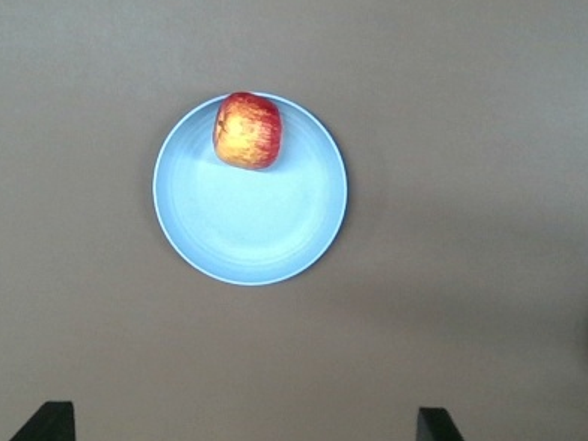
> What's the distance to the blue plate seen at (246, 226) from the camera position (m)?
Estimated at 0.629 meters.
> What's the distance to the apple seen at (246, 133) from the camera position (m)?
Estimated at 0.552 meters.
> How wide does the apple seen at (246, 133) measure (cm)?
About 6.3 centimeters, judging by the image.
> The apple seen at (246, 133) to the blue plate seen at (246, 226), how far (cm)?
Looks like 11.7 centimeters.
